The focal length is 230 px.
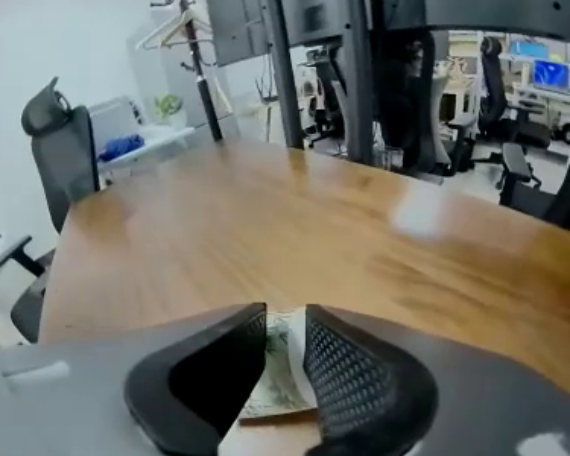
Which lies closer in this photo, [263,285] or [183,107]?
[263,285]

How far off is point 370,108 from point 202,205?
36.9 centimetres

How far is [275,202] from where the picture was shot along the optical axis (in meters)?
0.365

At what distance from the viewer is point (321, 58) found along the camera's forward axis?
158.4 centimetres

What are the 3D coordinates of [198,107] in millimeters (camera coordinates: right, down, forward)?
(-590, -800, 1358)

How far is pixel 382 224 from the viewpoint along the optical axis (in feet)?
0.921

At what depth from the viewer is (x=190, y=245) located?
0.311 metres

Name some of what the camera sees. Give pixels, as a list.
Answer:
- cup [281,374]

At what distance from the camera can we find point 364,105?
0.389 m

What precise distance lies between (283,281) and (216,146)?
609 millimetres

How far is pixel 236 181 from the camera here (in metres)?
0.455

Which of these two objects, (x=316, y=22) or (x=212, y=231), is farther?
(x=316, y=22)

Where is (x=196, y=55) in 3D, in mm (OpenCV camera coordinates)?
(-389, -734, 792)

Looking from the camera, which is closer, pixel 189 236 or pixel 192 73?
pixel 189 236

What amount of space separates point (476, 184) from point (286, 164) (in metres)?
1.804

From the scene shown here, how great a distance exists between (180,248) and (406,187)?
0.355 metres

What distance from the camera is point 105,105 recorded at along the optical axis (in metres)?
0.792

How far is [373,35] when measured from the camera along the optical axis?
1.209ft
